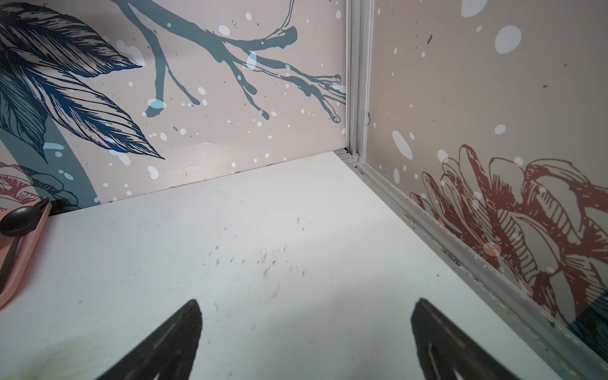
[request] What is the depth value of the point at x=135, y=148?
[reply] 43.0 centimetres.
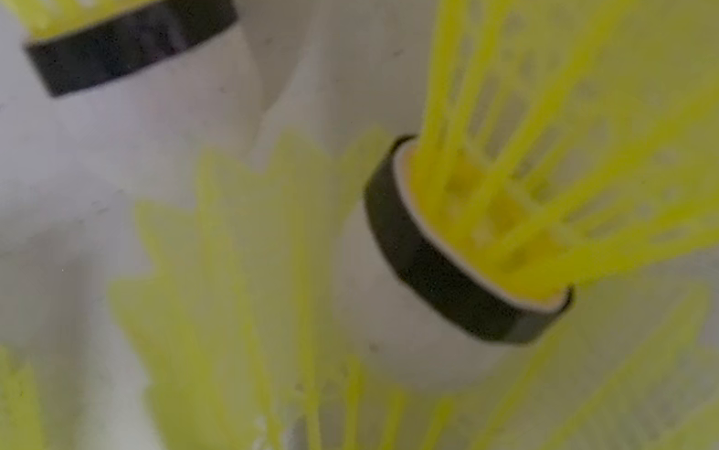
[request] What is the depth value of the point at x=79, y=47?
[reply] 7.4 centimetres.
